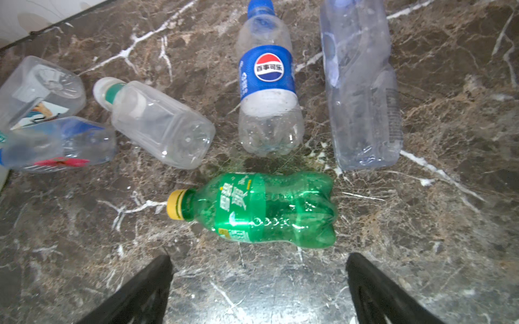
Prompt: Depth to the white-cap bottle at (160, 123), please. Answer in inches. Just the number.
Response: 6.7

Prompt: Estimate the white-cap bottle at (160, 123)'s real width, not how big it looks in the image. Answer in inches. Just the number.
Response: 2.1

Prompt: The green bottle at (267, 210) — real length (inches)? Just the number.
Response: 6.3

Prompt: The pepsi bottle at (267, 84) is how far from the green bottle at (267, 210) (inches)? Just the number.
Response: 4.0

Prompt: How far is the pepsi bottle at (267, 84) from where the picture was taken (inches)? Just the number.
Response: 6.3

